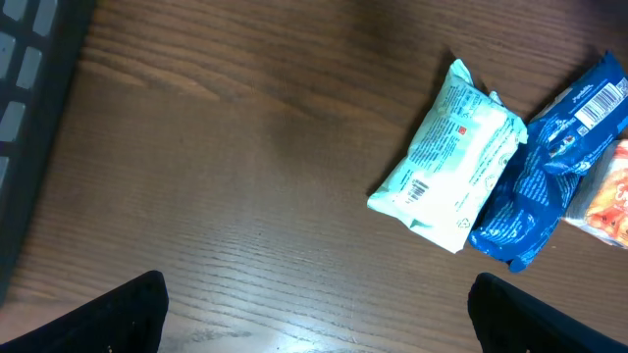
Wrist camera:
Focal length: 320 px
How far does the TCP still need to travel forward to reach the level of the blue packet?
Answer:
About 0.167m, forward only.
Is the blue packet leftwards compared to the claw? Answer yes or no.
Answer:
No.
